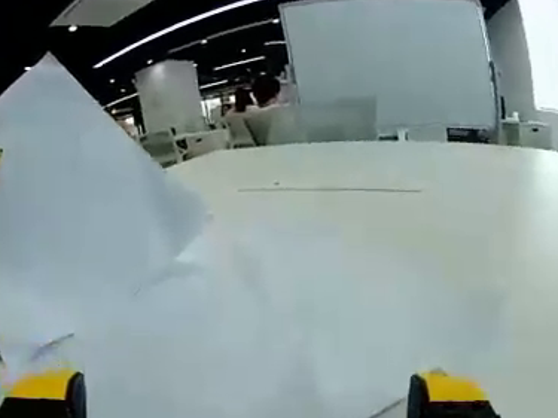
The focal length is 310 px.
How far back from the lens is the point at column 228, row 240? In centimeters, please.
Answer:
The depth is 32.0 cm.
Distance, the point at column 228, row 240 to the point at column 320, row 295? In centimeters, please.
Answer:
roughly 14.3 cm
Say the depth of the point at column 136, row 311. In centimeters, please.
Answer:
Estimated at 20.6 cm.
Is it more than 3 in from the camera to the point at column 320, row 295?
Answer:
Yes
